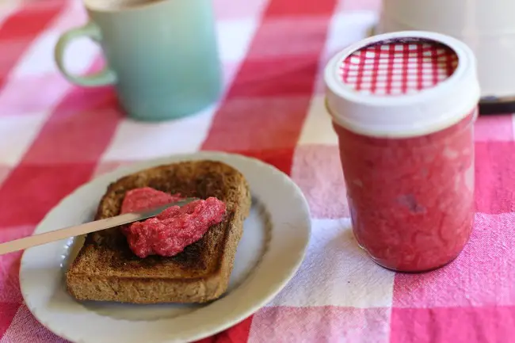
(1) the pink rhubarb butter in jar near (407, 146) how wide
Give it in millimetres.
Solution: I'd say 65 millimeters.
(2) the slice of toasted bread near (158, 272) how wide
Give it in millimetres.
Solution: I'd say 112 millimeters.
(3) What distance separates the slice of toasted bread near (158, 272) from the pink rhubarb butter in jar near (407, 146) in millimetres?
Solution: Around 154 millimeters, point to point.
